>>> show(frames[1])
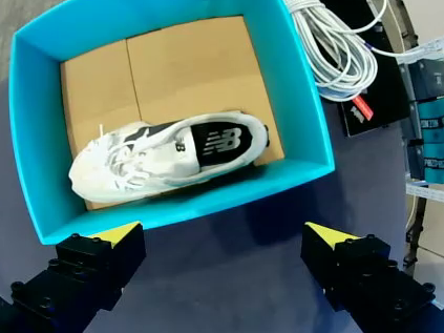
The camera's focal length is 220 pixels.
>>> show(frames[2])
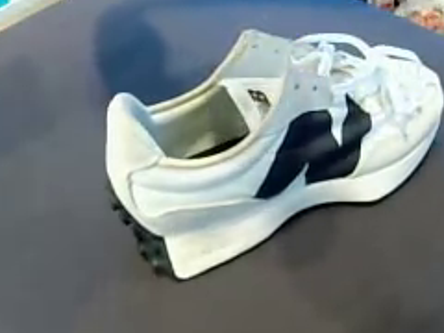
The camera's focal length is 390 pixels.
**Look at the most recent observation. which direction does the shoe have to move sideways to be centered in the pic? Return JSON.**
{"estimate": "left"}

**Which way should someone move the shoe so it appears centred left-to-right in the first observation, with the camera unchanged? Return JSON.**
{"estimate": "right"}

